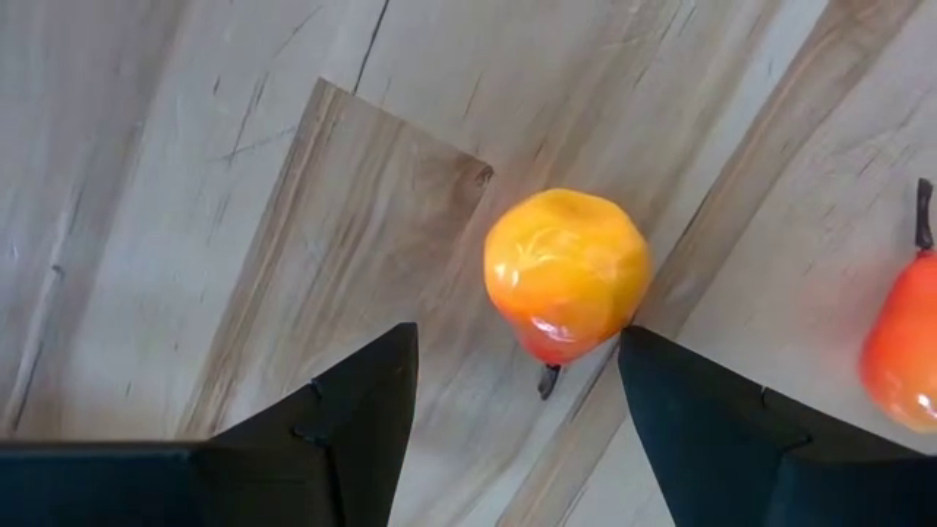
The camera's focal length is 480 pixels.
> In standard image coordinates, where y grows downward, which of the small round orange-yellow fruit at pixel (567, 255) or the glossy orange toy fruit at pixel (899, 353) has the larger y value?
the glossy orange toy fruit
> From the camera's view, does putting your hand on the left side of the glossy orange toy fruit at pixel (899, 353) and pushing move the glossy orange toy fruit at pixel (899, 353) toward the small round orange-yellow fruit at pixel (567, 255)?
no
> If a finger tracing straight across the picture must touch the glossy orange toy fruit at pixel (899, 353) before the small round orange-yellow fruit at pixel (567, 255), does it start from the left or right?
right
